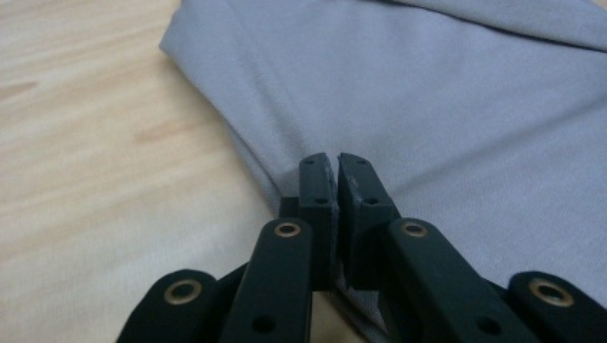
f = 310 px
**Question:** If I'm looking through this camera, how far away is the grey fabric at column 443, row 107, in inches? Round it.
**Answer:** 5 inches

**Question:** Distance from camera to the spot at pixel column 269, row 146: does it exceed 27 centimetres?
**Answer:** nope

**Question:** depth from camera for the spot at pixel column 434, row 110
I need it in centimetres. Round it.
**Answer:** 12 centimetres

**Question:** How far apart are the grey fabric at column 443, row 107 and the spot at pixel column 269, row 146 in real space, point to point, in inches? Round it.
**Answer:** 3 inches

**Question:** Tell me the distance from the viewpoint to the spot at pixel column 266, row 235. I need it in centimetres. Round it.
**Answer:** 7 centimetres

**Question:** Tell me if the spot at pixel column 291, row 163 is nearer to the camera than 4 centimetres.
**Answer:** nope

